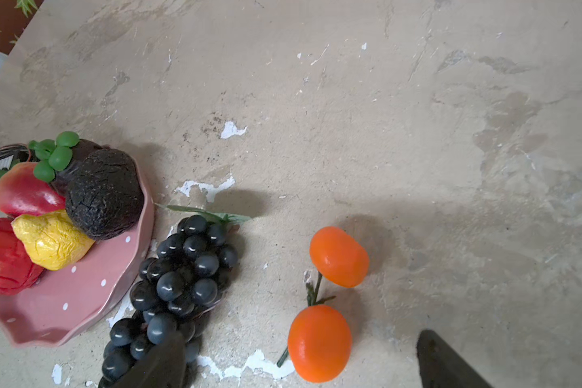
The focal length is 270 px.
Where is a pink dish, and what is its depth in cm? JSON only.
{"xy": [41, 316], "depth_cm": 27.4}
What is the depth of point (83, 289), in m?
0.27
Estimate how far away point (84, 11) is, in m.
0.50
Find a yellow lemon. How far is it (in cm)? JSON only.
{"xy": [57, 243], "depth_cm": 24.7}
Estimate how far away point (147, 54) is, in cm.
39.5
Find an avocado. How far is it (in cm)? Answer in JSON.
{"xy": [106, 199], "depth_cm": 24.0}
